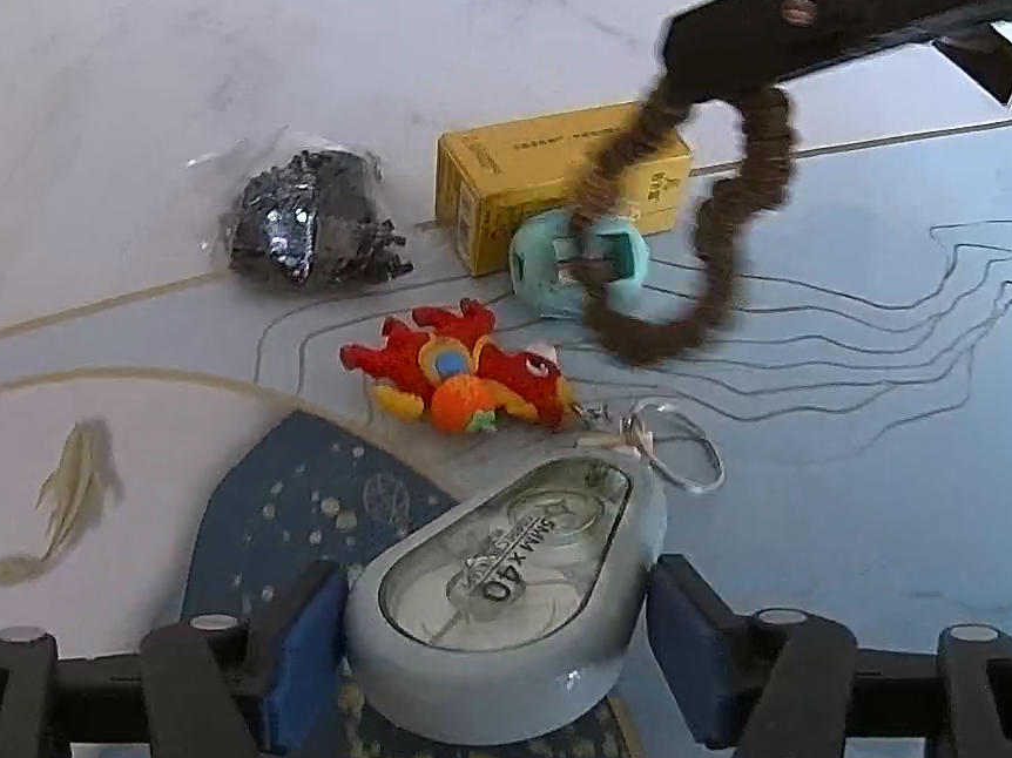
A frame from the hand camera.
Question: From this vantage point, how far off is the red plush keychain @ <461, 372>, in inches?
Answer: It's 8.4 inches away.

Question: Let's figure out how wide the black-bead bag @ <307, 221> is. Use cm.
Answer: Close to 4.7 centimetres.

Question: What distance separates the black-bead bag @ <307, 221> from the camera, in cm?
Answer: About 23.2 centimetres from the camera.

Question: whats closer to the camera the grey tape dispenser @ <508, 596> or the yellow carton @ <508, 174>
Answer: That's the grey tape dispenser.

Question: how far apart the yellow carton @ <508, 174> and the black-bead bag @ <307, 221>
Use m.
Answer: Estimated: 0.056 metres.

